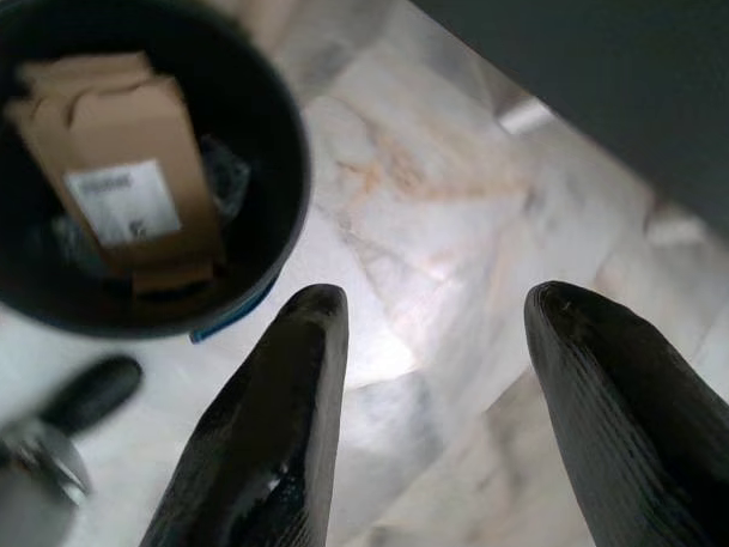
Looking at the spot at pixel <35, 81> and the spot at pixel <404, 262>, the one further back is the spot at pixel <404, 262>.
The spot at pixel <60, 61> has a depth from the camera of 17.7 in.
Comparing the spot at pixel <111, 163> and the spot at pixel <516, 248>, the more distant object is the spot at pixel <516, 248>.
